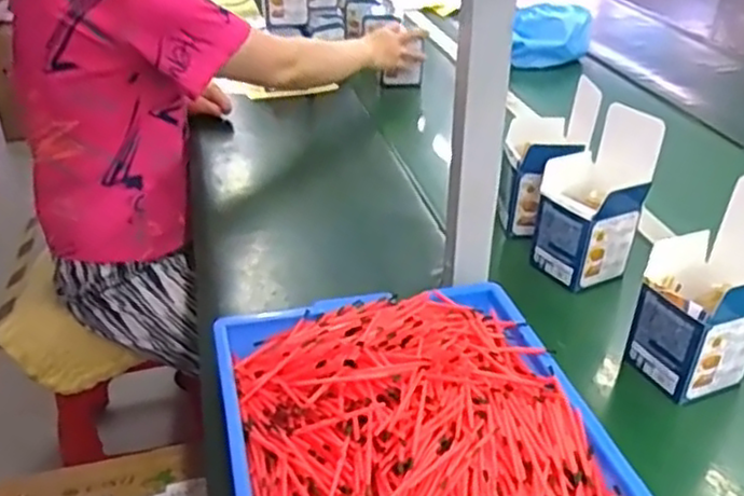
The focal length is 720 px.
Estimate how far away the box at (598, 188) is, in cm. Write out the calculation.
Endpoints: (620, 103), (564, 286)
True span ~ 22.0 cm
Span in the image = sqrt((620 - 564)**2 + (286 - 103)**2) = 191 px
Depth = focal length * true span / span in the image = 720 * 22.0 / 191 = 82.9 cm
